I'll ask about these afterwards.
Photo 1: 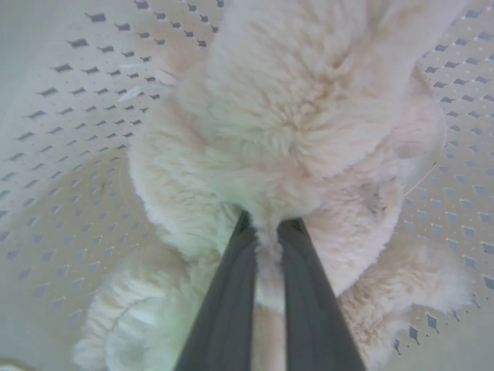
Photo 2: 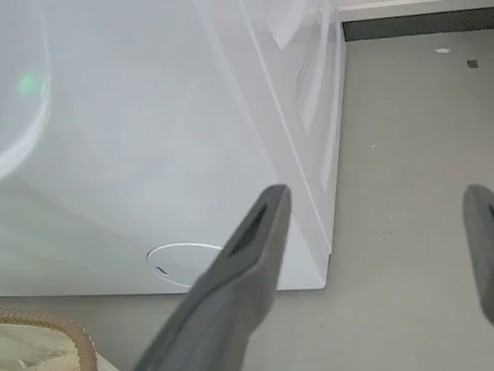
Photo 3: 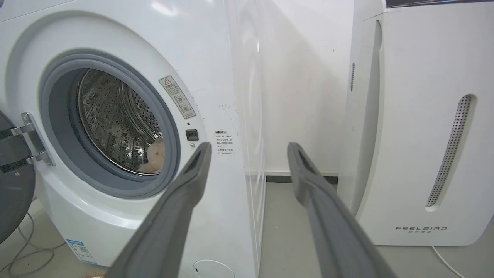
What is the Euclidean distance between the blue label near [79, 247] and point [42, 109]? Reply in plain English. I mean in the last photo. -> Estimated: 0.455m.
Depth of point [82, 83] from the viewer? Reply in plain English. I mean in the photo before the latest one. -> Its depth is about 0.287m.
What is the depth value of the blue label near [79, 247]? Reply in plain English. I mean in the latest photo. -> It's about 0.577m away.
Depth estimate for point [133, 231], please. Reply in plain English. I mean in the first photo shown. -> That's 0.216m.
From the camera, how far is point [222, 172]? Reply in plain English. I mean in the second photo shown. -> Maybe 0.334m.
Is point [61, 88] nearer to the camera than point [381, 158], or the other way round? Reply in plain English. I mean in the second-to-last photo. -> Should be point [61, 88].
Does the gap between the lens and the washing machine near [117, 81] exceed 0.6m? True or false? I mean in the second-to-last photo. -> false
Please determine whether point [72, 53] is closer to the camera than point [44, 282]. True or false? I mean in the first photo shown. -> true
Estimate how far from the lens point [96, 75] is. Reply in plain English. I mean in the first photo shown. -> Maybe 0.131m.
